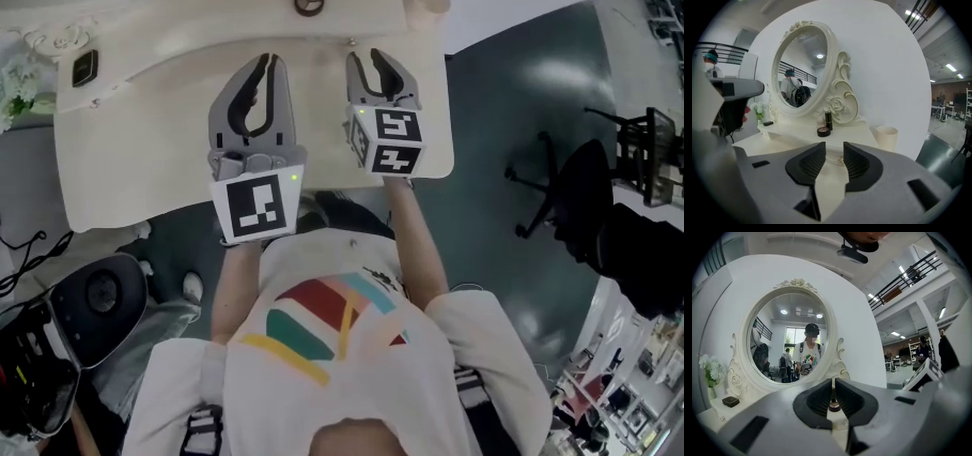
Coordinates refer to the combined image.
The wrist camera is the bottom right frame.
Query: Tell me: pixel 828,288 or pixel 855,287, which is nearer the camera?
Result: pixel 828,288
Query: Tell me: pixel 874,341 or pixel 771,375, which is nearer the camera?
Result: pixel 771,375
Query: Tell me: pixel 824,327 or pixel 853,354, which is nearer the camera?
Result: pixel 824,327
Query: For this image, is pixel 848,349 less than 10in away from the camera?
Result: no
